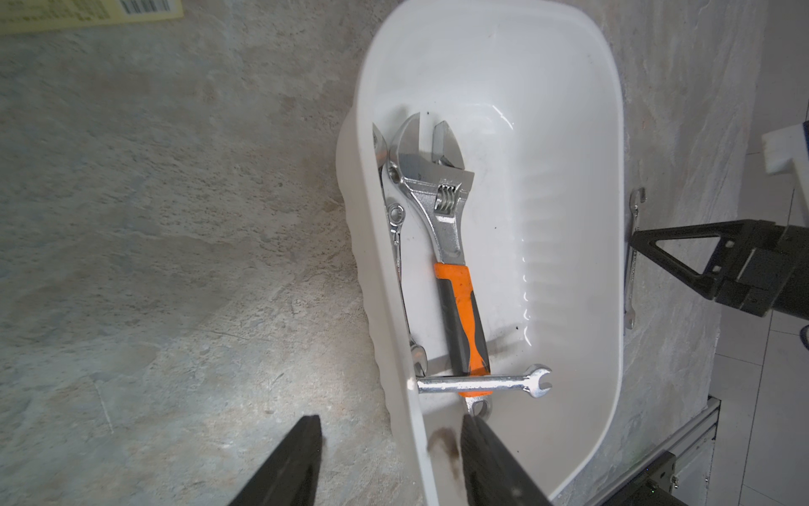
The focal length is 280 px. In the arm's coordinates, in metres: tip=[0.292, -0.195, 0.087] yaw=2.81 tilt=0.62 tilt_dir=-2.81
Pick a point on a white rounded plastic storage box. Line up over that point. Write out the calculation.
White rounded plastic storage box: at (569, 132)
Going straight down, the gripper lands at: (332, 340)
Error right in the image: about 0.131 m
Error up in the image: about 0.113 m
Image right, in the arm's axes = (cos(yaw), sin(yaw)) = (cos(2.81), sin(2.81)) = (-0.946, 0.326)
Image up, in the arm's axes = (-sin(yaw), cos(yaw)) = (-0.326, -0.946)
Move = error right * image right + error up * image up = 0.131 * (-0.946, 0.326) + 0.113 * (-0.326, -0.946) = (-0.161, -0.064) m
New position = tip + move = (0.292, -0.195) + (-0.161, -0.064) = (0.131, -0.259) m
Length of the move = sqrt((-0.161)^2 + (-0.064)^2) = 0.173 m
Lined up already (within 0.02 m)? 0.173 >= 0.02, so no
